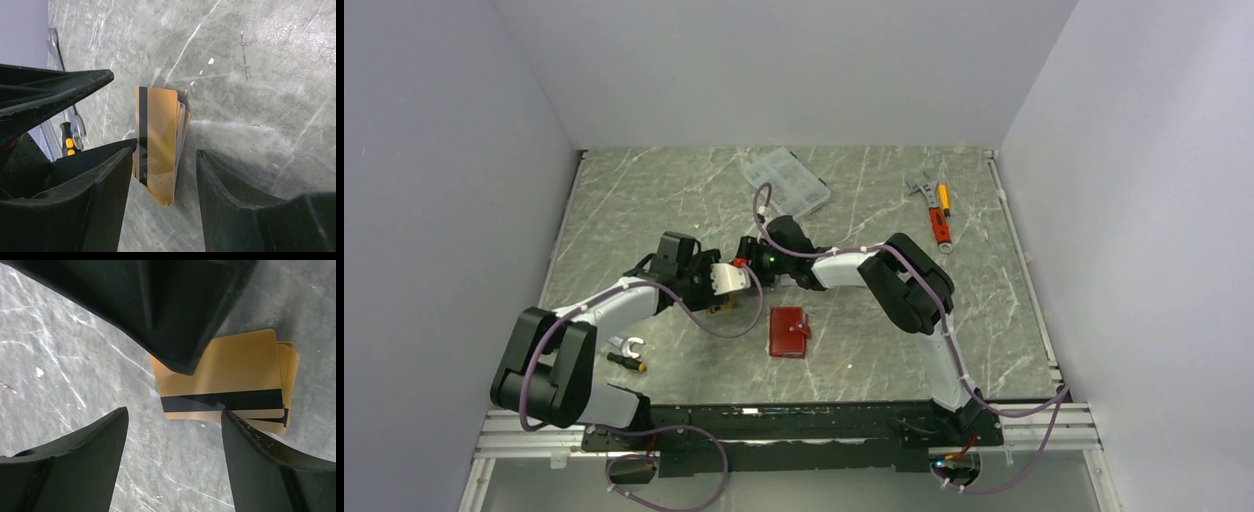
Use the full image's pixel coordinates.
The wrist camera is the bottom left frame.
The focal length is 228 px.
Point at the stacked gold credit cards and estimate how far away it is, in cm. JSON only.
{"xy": [224, 375], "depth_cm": 14.5}
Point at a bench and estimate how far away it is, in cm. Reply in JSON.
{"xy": [40, 366], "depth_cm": 24.0}
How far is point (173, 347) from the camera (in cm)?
9.8
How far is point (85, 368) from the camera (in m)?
0.211
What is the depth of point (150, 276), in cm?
6.5
